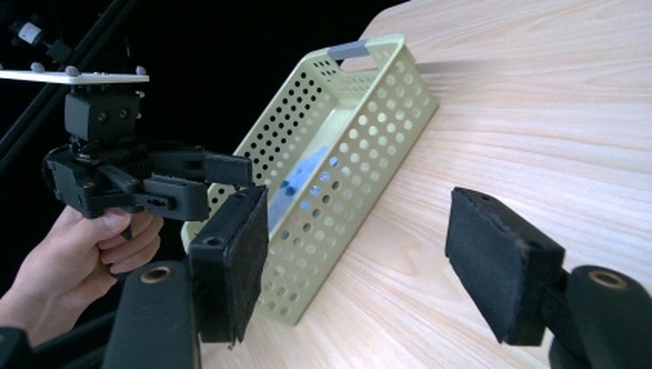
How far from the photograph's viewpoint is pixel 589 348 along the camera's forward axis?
0.049 metres

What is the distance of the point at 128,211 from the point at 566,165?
0.301 metres

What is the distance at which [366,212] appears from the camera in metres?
0.326

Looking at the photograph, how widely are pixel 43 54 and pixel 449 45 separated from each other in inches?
37.55

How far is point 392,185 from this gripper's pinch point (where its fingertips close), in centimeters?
22.4

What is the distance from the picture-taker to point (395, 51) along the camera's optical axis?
0.959 ft

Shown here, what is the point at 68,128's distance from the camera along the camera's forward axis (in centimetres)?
24.3

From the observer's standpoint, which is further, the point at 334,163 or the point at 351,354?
the point at 334,163

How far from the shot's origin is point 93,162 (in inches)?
9.24

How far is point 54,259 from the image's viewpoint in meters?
0.256

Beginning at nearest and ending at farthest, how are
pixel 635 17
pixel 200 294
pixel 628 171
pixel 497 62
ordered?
1. pixel 200 294
2. pixel 628 171
3. pixel 635 17
4. pixel 497 62

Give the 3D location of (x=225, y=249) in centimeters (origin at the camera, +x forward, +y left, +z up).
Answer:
(6.8, 2.0, -1.3)

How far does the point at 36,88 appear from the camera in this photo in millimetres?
803

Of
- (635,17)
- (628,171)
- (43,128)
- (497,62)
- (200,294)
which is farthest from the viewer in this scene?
(43,128)

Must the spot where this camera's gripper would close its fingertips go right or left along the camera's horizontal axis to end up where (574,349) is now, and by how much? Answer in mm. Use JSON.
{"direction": "right", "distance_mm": 34}

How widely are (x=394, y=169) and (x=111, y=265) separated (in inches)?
10.57

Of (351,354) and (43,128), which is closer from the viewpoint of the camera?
(351,354)

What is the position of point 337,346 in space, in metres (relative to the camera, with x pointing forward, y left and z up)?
(0.272, -0.010, -0.133)

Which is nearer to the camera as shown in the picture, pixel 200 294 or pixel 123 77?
pixel 200 294

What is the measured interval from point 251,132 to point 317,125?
0.098 m

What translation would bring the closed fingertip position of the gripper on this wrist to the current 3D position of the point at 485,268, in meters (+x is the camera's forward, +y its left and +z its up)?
(-0.032, -0.030, -0.014)

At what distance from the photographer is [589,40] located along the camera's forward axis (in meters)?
0.259

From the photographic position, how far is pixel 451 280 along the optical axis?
0.235 metres

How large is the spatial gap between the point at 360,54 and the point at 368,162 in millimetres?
129

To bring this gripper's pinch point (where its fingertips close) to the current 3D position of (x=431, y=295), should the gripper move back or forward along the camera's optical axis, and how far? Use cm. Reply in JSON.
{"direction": "forward", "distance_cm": 12.7}

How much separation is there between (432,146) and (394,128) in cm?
4.1

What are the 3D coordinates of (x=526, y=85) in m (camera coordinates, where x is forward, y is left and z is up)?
(0.279, -0.169, 0.083)
